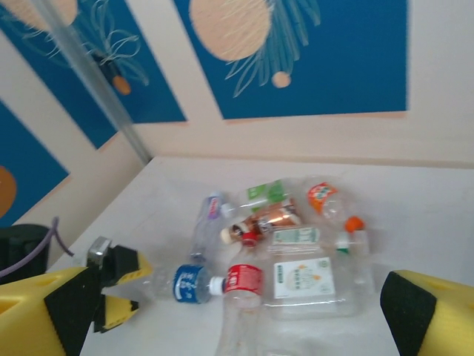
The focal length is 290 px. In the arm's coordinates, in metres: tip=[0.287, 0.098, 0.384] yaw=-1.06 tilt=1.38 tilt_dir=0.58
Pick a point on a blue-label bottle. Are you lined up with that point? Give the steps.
Blue-label bottle: pixel (191, 282)
Where the gripper would land if it went straight down: below the image
Gap right in the image ≈ -0.192 m
Gap up in the image ≈ 0.218 m
Image right, in the arm's axes = (cos(yaw), sin(yaw)) = (cos(-1.06), sin(-1.06)) = (0.489, -0.872)
Image up, in the arm's axes = (-sin(yaw), cos(yaw)) = (0.872, 0.489)
Move = gap right × image right + gap up × image up = -0.192 × (0.489, -0.872) + 0.218 × (0.872, 0.489) = (0.096, 0.274) m
Target = tip + move = (0.287, 0.098) + (0.096, 0.274) = (0.383, 0.372) m
Distance to move = √(0.096² + 0.274²) = 0.290 m
Lined up (within 0.02 m)? 0.290 ≥ 0.02, so no
